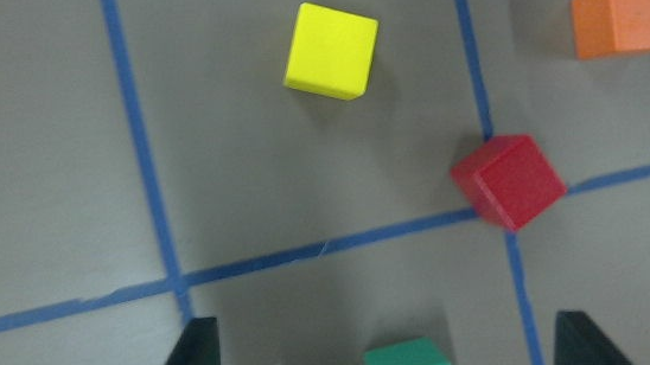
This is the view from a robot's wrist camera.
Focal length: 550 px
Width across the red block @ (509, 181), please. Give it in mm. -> Looks like 62 mm.
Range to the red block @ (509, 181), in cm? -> 35.9 cm or so.
